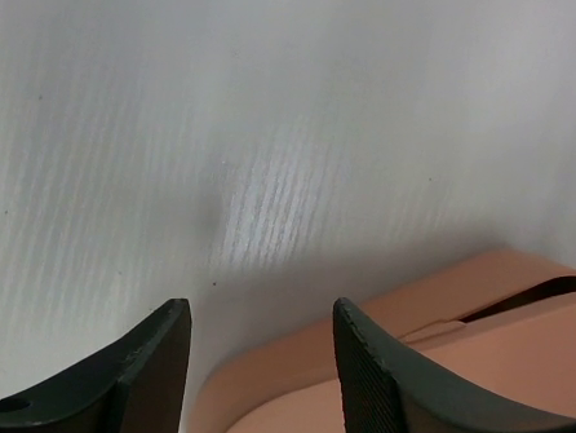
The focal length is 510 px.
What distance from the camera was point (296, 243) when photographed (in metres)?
0.20

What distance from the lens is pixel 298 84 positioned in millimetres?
191

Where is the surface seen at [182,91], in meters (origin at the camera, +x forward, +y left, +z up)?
(0.177, 0.037, 0.044)

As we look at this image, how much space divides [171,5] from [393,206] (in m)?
0.12

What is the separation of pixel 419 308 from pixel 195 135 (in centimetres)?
10.8

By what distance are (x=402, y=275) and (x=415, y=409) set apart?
0.16m

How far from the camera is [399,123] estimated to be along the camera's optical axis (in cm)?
20.9

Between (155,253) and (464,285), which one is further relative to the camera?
(464,285)

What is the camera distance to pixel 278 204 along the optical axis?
199 millimetres

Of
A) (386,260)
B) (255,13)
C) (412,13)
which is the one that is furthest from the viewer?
(386,260)

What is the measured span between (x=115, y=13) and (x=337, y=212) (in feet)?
0.36

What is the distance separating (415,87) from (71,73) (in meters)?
0.13

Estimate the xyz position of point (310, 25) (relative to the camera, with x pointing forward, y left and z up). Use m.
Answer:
(0.188, -0.008, 0.069)

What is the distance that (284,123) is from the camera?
0.19 m

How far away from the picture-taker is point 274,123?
191mm

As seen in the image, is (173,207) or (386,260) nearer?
(173,207)

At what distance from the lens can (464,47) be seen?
21.2 centimetres

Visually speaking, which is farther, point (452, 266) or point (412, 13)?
point (452, 266)

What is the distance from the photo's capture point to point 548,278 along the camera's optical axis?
0.20 metres

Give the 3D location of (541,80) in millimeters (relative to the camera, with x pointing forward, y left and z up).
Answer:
(228, -110, 59)

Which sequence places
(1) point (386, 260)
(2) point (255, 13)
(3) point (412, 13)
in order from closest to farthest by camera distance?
1. (2) point (255, 13)
2. (3) point (412, 13)
3. (1) point (386, 260)

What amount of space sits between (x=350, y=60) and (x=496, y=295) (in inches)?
4.11

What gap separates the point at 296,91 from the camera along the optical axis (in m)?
0.19
